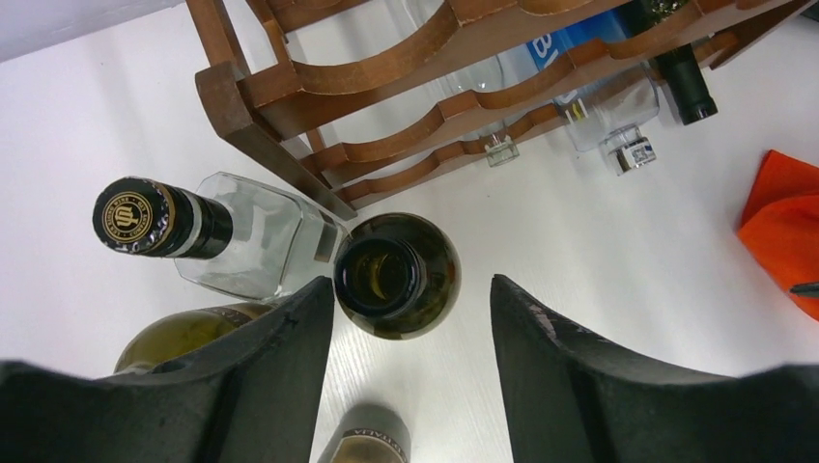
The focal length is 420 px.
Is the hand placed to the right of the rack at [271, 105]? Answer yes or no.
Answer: Yes.
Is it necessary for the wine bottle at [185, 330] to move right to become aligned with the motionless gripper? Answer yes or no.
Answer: Yes.
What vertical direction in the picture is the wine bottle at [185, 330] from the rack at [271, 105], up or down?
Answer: Down.
